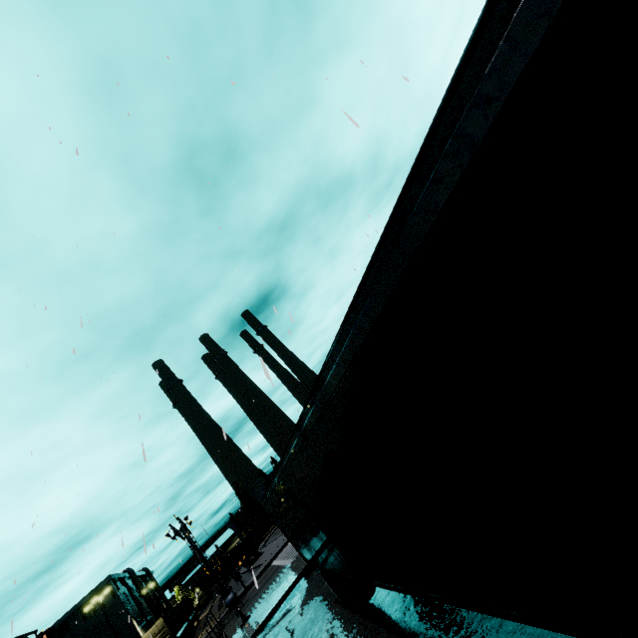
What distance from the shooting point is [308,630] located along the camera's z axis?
35.8 feet

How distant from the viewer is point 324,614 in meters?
10.8

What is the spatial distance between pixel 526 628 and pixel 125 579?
275 feet

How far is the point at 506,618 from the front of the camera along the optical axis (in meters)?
3.06

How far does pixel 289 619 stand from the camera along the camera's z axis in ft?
43.1

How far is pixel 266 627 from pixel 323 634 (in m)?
7.96

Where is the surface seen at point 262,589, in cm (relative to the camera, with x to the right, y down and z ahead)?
(-433, 2083, 2455)

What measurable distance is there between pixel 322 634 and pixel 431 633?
5813 millimetres

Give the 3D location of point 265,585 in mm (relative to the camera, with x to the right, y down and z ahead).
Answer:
(-4154, 20768, 24844)

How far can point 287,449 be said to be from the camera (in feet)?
18.6

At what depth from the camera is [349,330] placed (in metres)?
2.59

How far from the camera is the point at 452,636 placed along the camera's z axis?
5.36 m

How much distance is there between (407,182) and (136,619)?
8181cm

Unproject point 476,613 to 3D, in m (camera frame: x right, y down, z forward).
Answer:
(2.61, 4.90, 5.30)

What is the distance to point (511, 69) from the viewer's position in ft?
3.59

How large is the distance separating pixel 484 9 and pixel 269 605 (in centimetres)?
2241

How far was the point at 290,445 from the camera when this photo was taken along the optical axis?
214 inches
